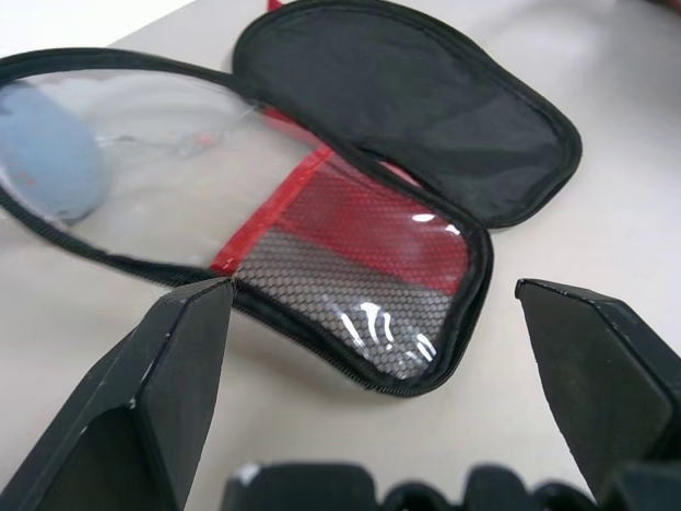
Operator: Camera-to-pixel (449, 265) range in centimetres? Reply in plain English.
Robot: The depth is 22.2 cm.
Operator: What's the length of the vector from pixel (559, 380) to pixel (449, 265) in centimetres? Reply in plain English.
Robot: Close to 13.9 cm.
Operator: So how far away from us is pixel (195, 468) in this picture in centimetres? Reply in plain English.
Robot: It's about 7.5 cm away.
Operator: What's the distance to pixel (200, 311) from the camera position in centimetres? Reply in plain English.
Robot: 8.0 cm from the camera.
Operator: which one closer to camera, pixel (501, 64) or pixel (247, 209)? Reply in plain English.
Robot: pixel (247, 209)
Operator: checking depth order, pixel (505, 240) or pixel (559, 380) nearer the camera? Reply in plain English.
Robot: Pixel (559, 380) is nearer the lens.
